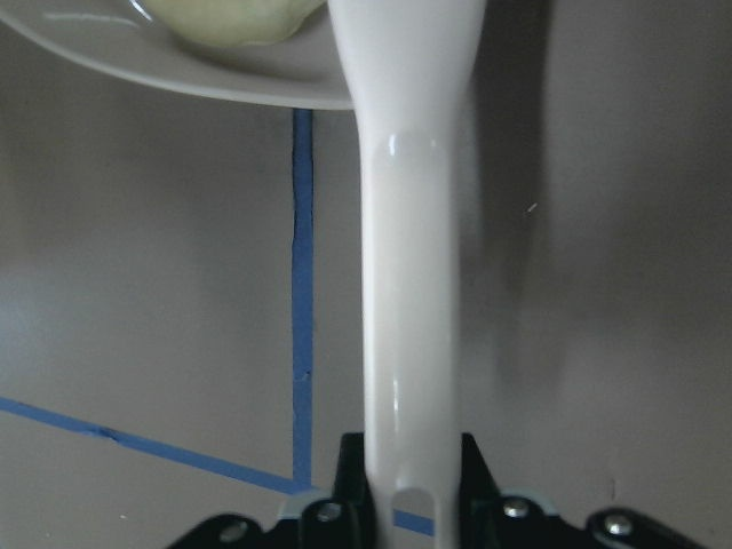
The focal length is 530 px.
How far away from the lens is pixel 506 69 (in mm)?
180

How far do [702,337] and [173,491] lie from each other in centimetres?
27.4

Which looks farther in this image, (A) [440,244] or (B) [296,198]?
(B) [296,198]

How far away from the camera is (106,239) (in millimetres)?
259

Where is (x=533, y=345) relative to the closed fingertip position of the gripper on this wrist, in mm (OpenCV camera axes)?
(52, -31, 48)

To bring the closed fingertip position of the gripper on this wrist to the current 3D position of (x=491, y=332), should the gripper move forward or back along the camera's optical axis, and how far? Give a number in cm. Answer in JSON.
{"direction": "forward", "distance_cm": 5.2}

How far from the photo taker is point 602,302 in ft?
0.637

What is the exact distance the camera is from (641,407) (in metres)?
0.202

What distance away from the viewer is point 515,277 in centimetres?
20.2

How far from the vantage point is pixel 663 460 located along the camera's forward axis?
0.676 ft

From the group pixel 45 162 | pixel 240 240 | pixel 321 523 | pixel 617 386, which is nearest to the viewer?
pixel 321 523

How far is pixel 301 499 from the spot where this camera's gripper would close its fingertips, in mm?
121

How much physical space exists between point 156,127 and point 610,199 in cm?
18.5

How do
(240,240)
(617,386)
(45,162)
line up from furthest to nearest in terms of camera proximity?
(45,162) > (240,240) > (617,386)

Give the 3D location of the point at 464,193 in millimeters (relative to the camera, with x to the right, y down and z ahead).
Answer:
(34, -29, 197)

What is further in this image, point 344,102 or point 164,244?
point 164,244

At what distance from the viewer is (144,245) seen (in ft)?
0.829

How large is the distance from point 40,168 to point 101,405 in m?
0.134

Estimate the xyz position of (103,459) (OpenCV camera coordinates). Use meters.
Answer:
(-0.158, 0.111, 0.309)

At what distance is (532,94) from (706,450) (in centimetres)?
14.8

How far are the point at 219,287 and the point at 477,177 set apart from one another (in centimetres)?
12.9

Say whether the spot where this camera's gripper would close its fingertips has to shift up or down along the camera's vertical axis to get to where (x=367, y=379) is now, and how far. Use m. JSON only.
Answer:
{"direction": "up", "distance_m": 0.033}

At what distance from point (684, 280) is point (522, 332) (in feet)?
0.194

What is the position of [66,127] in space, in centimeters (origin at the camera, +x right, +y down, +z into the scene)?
(-14.2, -6.7, 24.4)

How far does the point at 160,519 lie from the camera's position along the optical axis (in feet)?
1.006

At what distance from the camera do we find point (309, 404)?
25.2cm

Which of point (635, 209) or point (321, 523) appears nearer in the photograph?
point (321, 523)
